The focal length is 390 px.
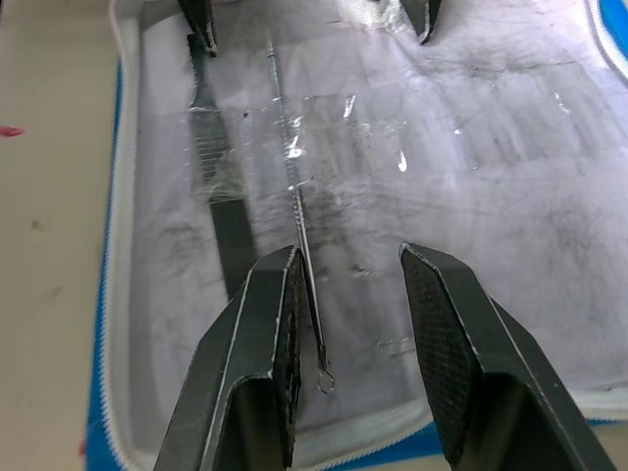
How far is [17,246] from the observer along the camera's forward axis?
10.7cm

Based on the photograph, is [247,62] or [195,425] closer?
[195,425]

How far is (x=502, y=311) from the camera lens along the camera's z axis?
0.221ft

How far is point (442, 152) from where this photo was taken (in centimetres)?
12.0

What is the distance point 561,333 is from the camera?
99 millimetres

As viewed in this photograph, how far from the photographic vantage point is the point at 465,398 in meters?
0.060

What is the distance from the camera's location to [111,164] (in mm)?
116

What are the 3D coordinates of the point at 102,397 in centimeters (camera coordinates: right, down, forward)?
(-5.1, 4.0, 9.2)

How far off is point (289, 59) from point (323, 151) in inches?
1.55

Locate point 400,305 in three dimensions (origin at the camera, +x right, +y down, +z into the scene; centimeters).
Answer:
(2.4, 1.9, 10.2)

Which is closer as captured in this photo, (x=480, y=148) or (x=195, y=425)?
(x=195, y=425)

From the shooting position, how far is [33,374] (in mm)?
95

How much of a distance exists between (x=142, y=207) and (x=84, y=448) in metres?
0.061

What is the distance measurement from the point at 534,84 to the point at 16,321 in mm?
176

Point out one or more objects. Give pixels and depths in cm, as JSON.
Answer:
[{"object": "thin probe", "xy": [296, 202], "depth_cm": 11.1}]

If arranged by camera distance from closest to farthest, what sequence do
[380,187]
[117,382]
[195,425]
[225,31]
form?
[195,425] < [117,382] < [380,187] < [225,31]

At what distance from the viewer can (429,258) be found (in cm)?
8.4

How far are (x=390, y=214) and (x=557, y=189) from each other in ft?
0.177
